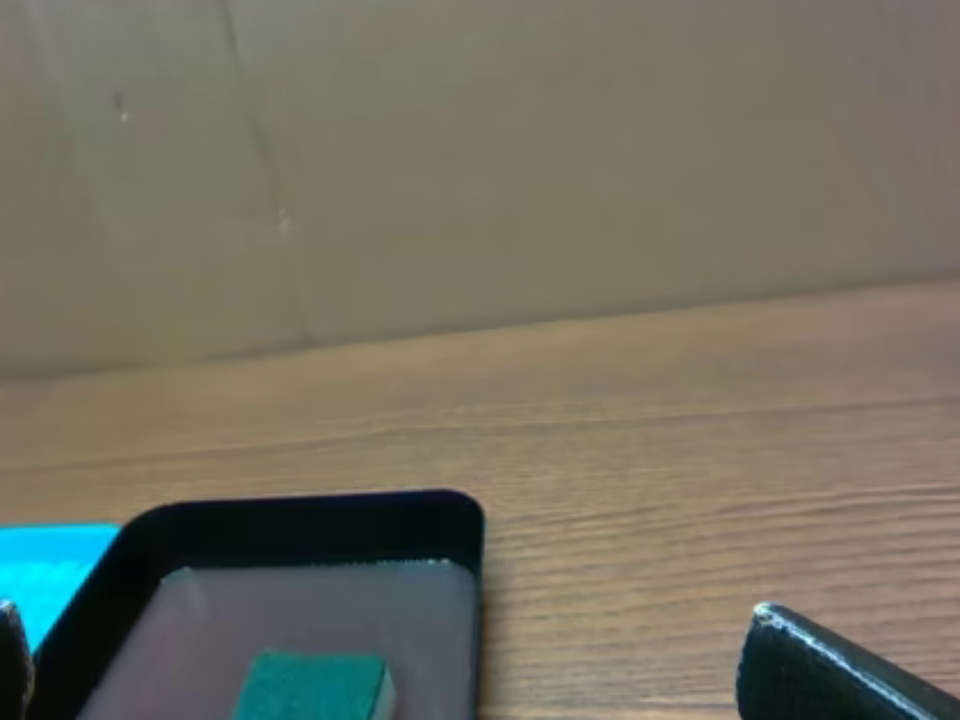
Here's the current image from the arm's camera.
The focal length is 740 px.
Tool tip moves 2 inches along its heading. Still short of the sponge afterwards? Yep
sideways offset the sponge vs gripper 0.9 inches left
